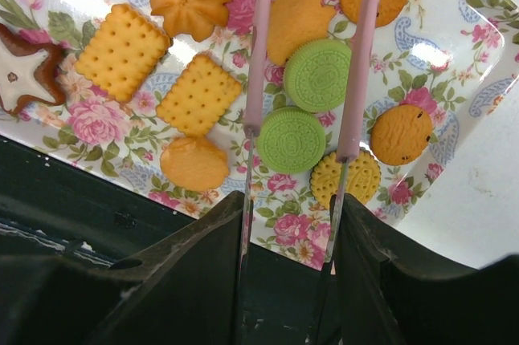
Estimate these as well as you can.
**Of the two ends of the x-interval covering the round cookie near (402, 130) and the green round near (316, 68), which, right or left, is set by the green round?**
left

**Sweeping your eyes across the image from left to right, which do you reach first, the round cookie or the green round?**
the green round

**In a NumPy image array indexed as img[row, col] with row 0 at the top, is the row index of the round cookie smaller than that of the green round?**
no

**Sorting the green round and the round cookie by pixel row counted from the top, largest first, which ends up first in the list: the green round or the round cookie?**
the round cookie

